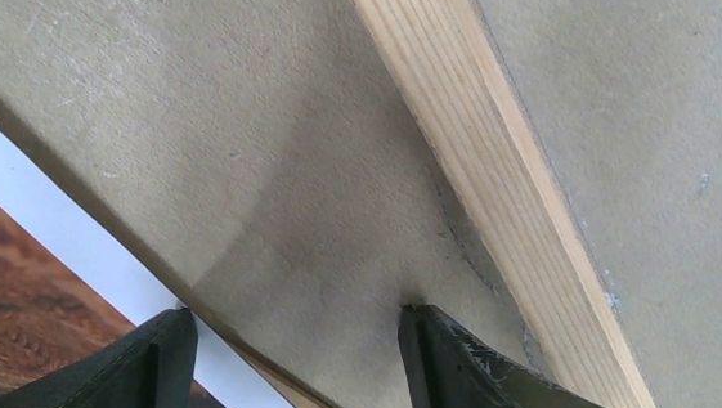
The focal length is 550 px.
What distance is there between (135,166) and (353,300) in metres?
0.066

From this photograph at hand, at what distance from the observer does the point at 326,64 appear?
0.126 m

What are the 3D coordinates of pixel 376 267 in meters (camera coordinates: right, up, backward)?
(0.004, -0.017, -0.145)

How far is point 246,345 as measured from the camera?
0.155 m

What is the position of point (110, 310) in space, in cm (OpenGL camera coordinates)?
(-6.9, -2.9, -14.7)

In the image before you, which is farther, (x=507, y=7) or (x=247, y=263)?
(x=247, y=263)

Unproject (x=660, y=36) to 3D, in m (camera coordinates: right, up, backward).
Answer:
(0.065, 0.036, -0.124)

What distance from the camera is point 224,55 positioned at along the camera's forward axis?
12.5cm

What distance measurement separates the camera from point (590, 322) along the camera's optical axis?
0.125 metres

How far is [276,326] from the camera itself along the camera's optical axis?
0.501 feet

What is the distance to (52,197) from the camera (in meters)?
0.135

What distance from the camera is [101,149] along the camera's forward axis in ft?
0.436

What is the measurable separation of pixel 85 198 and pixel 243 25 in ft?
0.199

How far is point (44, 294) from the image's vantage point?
0.145 meters

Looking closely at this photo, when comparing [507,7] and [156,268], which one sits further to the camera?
[156,268]

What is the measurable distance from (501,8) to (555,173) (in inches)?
1.59

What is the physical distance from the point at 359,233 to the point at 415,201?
0.053 ft

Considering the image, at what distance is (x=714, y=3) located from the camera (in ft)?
0.398

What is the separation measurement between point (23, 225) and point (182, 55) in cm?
6.2

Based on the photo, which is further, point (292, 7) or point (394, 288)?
point (394, 288)

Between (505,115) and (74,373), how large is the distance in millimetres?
91
